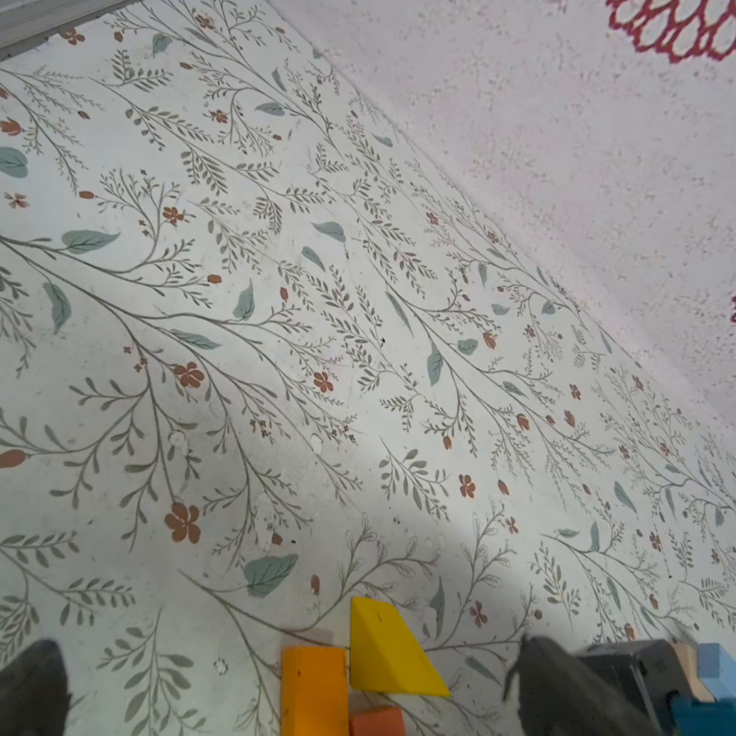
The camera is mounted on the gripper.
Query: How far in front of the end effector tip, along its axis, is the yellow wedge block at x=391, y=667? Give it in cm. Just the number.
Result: 8.2
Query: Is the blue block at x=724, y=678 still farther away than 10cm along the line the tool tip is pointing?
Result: yes
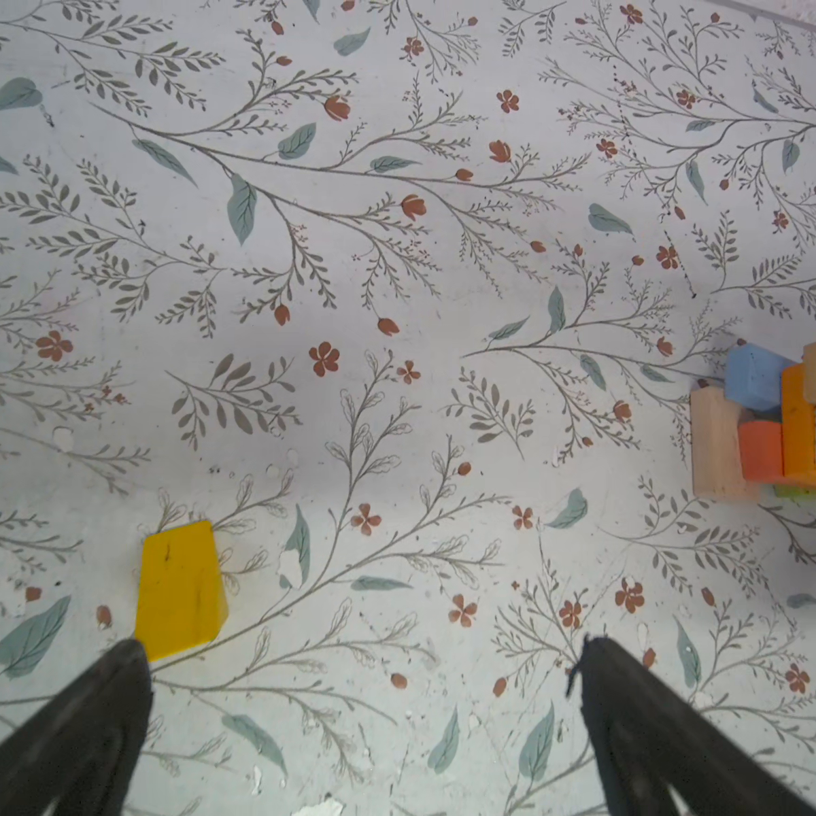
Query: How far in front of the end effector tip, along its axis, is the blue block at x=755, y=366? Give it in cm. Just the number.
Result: 17.3
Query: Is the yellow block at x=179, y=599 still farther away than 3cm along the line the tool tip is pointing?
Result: yes
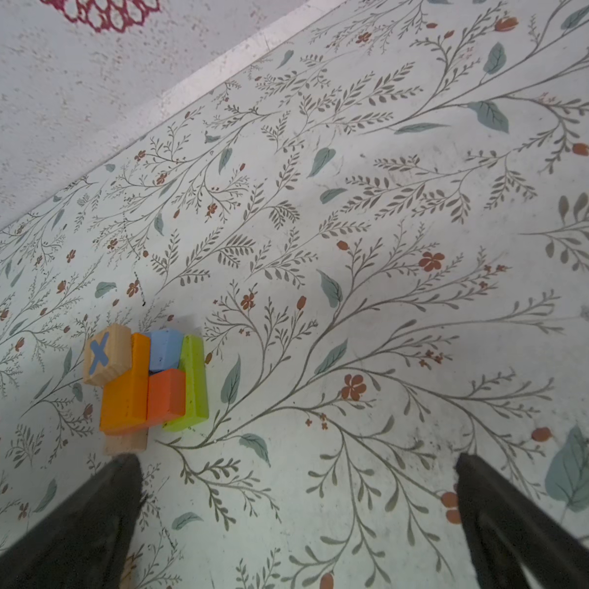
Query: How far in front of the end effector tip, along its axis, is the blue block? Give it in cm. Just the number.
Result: 14.1
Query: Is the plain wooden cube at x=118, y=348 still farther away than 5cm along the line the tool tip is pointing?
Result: yes
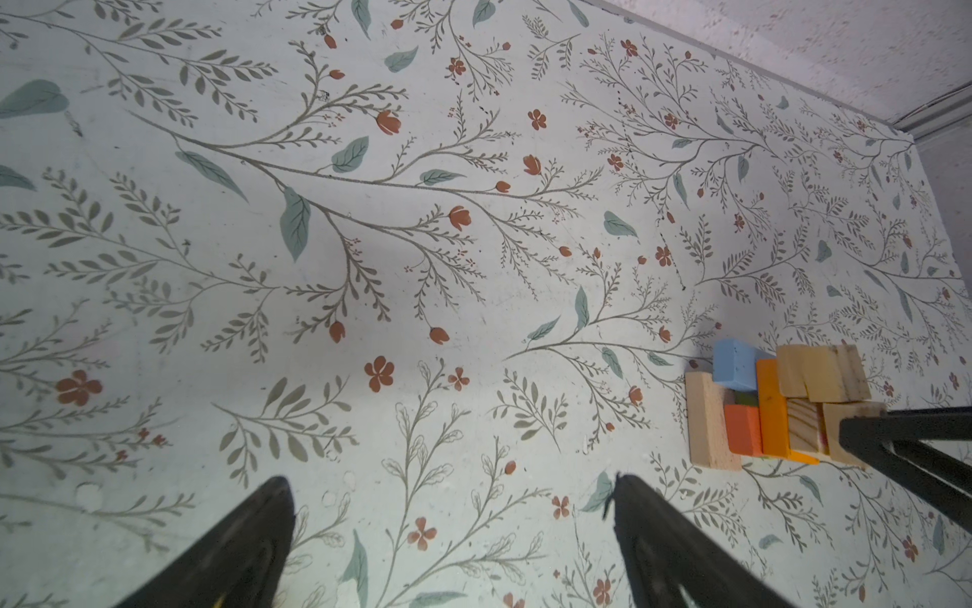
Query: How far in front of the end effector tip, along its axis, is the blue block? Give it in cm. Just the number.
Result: 12.8
